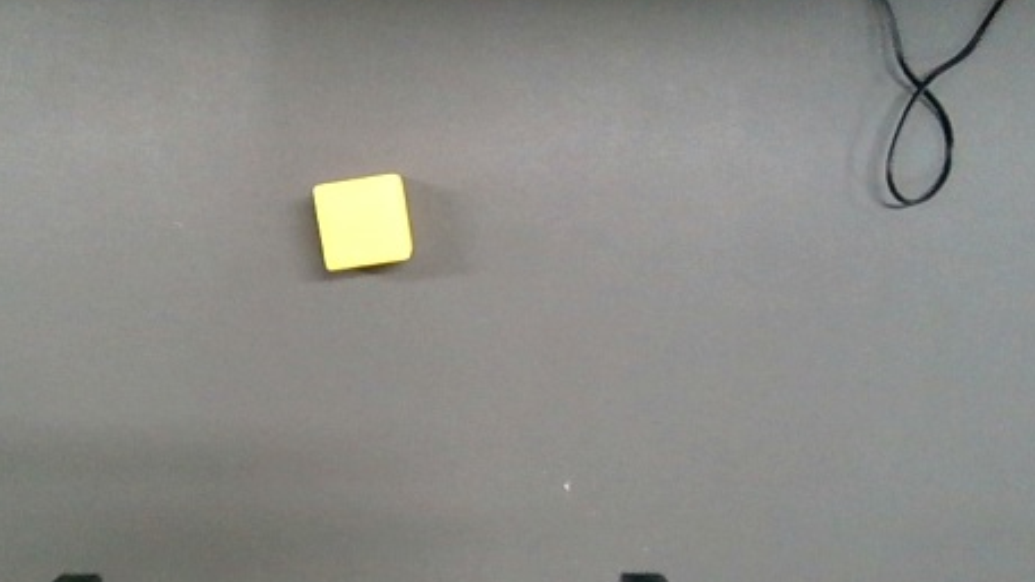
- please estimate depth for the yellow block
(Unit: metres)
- The distance from the camera to the yellow block is 0.510 m.
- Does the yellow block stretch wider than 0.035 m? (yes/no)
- yes
